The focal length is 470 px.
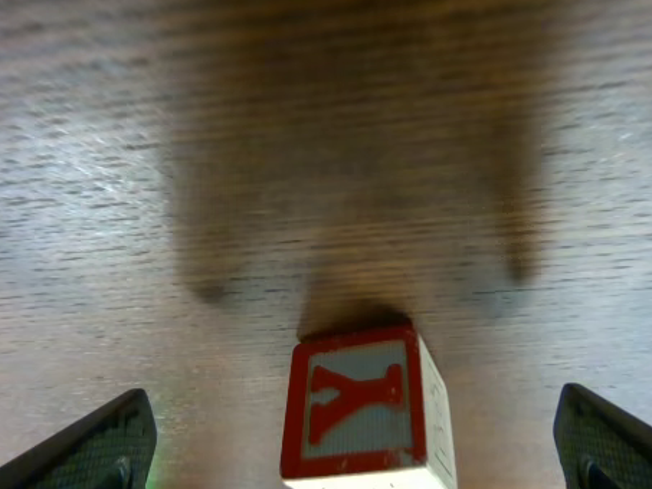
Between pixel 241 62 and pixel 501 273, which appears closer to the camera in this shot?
pixel 241 62

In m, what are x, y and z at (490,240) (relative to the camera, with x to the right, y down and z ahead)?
(0.028, -0.001, 0.079)

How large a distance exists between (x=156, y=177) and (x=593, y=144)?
0.212 feet

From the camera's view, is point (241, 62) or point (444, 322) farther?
point (444, 322)

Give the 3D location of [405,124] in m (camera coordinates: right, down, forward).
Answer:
(0.011, -0.016, 0.063)

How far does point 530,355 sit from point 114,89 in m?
0.10

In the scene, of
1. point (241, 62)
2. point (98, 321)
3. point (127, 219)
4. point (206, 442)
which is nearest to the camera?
point (241, 62)

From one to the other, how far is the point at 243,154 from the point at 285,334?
0.167 ft

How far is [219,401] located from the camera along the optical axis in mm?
138

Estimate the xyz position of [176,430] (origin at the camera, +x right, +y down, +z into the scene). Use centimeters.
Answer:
(-5.0, 6.2, 15.8)

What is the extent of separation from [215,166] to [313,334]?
49 millimetres

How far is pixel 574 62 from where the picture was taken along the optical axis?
55 mm

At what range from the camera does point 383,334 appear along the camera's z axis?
9.8 centimetres

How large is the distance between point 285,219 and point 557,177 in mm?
43

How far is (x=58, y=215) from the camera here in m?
0.08

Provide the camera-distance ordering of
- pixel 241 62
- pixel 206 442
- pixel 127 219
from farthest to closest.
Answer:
pixel 206 442 → pixel 127 219 → pixel 241 62

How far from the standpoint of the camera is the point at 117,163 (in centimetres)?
7.2

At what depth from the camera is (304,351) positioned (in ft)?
0.34

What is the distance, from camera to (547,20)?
0.168ft

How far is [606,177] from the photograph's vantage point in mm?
67

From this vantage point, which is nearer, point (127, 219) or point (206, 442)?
point (127, 219)

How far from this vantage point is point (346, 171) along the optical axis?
70 mm
